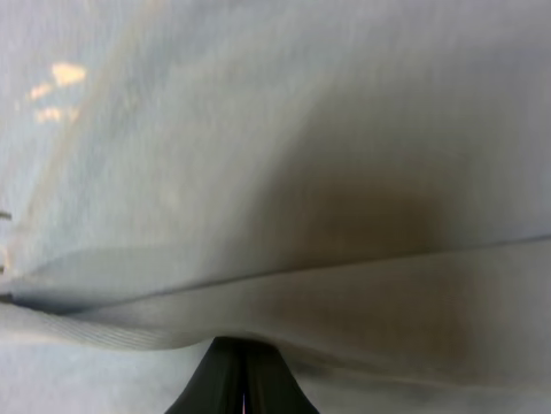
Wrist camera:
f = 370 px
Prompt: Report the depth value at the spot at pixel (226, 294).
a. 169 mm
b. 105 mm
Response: b.

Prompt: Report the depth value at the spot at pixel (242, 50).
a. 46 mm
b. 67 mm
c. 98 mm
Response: c.

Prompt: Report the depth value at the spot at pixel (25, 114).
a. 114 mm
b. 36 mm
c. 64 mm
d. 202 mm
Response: a.

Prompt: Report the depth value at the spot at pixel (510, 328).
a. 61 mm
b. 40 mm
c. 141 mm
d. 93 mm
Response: d.

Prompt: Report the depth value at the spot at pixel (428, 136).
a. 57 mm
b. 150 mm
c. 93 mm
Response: c.

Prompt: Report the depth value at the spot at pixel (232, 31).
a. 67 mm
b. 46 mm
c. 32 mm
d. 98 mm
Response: d.

